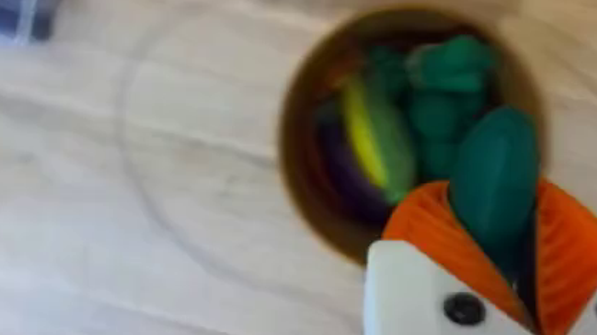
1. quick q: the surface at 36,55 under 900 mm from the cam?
Yes.
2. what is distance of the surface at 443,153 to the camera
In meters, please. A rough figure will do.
It's about 0.30 m away.
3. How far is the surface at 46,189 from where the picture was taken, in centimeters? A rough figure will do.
The surface at 46,189 sits about 38 cm away.
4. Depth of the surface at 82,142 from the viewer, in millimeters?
Close to 377 mm.
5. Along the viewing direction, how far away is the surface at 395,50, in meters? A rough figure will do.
0.31 m.
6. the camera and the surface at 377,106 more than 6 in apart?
Yes.
